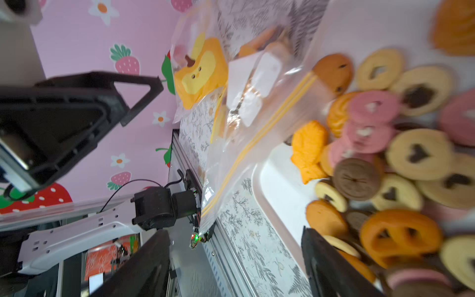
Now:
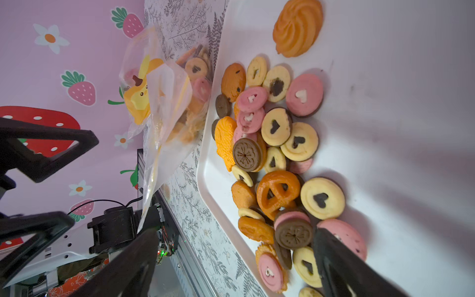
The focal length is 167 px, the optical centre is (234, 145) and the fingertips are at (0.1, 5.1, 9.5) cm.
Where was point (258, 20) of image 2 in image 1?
out of view
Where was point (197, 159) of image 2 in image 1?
[257, 158]
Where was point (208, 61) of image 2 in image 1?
[289, 47]
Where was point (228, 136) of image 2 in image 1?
[315, 145]
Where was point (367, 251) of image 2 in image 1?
out of view
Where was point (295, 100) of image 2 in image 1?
[462, 122]
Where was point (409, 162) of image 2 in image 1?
out of view
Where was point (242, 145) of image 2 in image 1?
[354, 167]
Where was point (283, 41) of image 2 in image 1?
[460, 32]
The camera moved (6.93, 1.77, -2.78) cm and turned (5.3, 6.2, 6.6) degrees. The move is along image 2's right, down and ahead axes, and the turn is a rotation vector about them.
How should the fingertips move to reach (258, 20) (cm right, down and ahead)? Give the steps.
In image 1: out of view, so can't triangulate
Depth by eye ≈ 17.3 cm
Right of the camera ≈ 2.5 cm
Down from the camera ≈ -12.2 cm
Offset = (right, down, depth) - fingertips = (2.5, -12.2, 17.3) - (0.1, 5.1, 9.5) = (2.4, -17.3, 7.8) cm
Would closing now pinch that exact spot? no
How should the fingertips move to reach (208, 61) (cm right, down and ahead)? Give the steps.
In image 1: (289, 47)
Lens distortion: small
With the camera's turn undone = (289, 47) rotated by (-5.3, -6.2, -6.6) degrees = (258, 65)
Disparity in x = 258 - 208 = 50 px
Pixels from centre = 258 - 234 = 24 px
Depth = (focal length · move right - pixels from centre · move ahead) / disparity = (167 · 6.93 - 24 · (-2.78)) / 50 = (1157.31 - (-66.72)) / 50 = 1224.03 / 50 = 24.5 cm
Right of the camera ≈ -3.8 cm
Down from the camera ≈ -11.5 cm
Offset = (right, down, depth) - fingertips = (-3.8, -11.5, 24.5) - (0.1, 5.1, 9.5) = (-3.9, -16.6, 15.0) cm
Would closing now pinch that exact spot? no
